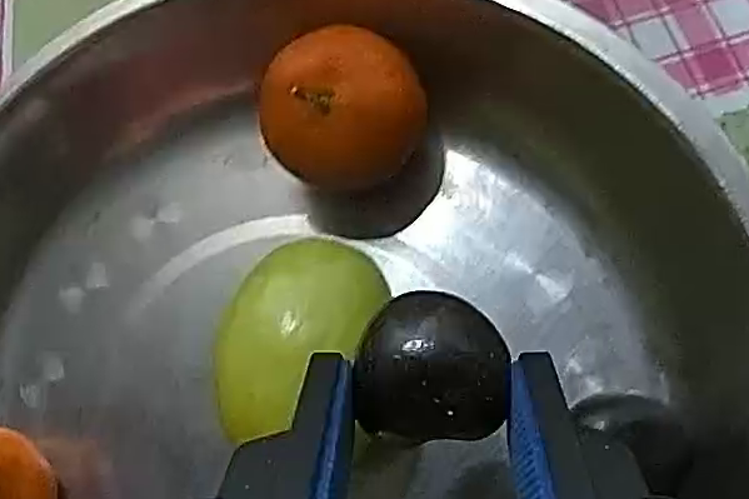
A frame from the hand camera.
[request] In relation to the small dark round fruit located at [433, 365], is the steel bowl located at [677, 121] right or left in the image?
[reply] right
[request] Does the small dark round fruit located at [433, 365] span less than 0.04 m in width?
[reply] yes
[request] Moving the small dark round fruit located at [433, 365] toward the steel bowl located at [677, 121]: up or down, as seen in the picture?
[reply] up
